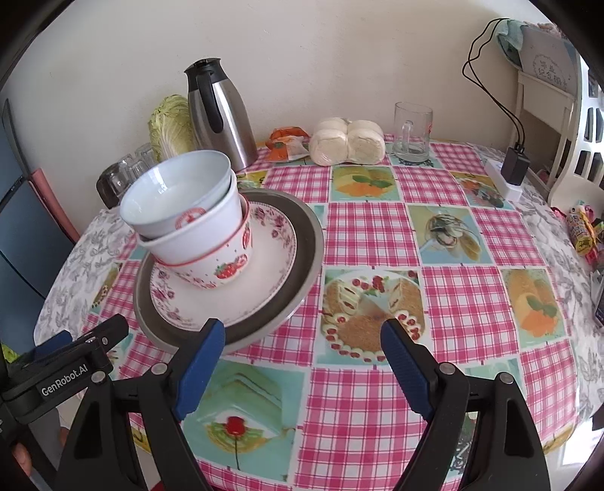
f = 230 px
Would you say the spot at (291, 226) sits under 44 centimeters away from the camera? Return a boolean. True
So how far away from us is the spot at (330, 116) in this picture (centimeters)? Looks like 53.5 centimeters.
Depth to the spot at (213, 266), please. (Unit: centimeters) That's 19.8 centimeters.
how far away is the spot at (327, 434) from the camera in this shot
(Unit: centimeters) 16.3 centimeters or so.
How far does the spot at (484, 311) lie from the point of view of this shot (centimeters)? It's roughly 20.4 centimeters from the lens.
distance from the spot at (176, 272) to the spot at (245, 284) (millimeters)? 78 millimeters or so.
